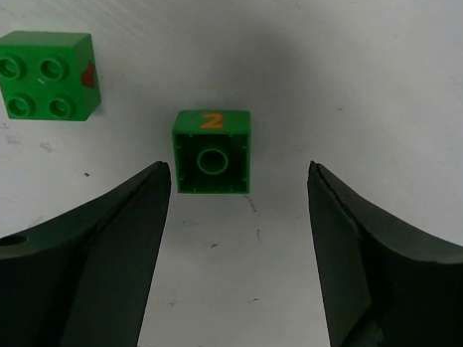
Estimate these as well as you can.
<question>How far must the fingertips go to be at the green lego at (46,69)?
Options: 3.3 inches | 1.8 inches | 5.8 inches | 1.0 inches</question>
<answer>3.3 inches</answer>
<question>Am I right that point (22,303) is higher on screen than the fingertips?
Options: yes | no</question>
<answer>no</answer>
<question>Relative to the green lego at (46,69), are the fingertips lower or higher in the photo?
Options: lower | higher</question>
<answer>lower</answer>
